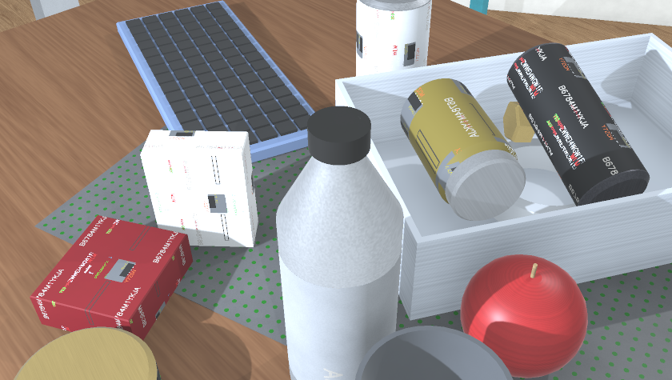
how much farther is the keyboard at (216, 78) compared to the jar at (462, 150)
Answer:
20.3 cm.
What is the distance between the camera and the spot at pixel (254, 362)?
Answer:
45.1 cm.
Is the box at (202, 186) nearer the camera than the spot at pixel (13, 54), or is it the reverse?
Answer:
The box at (202, 186).
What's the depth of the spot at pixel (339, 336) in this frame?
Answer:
37.3 cm.
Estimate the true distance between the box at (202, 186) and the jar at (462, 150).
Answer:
18.7 cm.
